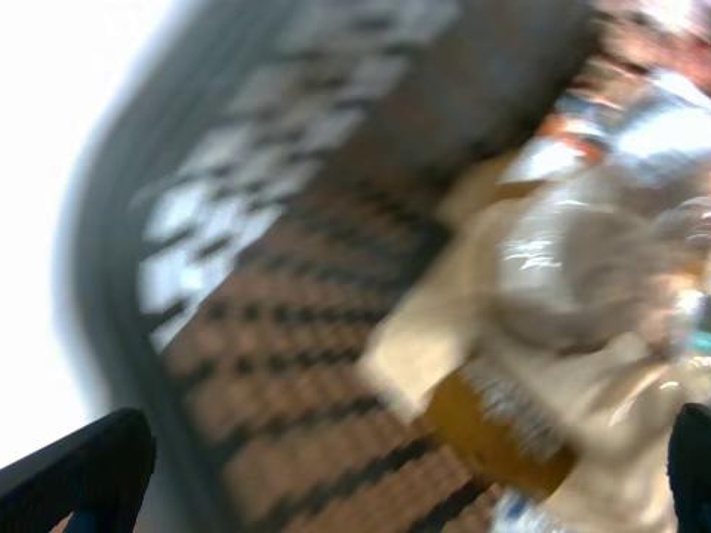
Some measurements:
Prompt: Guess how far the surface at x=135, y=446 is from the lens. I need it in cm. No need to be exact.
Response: About 9 centimeters.

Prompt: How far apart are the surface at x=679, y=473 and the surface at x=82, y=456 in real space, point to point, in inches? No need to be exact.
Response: About 4 inches.

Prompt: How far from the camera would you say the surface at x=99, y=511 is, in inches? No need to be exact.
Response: About 3 inches.

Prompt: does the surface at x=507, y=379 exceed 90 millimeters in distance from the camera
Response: Yep.

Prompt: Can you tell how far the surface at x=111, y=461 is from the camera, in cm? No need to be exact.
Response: About 9 centimeters.

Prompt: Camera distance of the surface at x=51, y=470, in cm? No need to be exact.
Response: About 7 centimeters.

